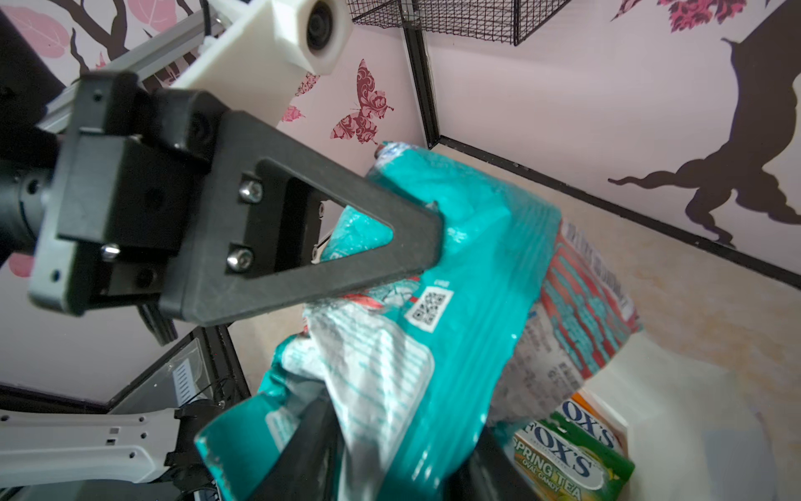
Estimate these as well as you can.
Input: Relative to my fingertips, how far to the side is the teal packet at 407,347 in mm? No need to be exact. Use signs: + is right.
Output: 6
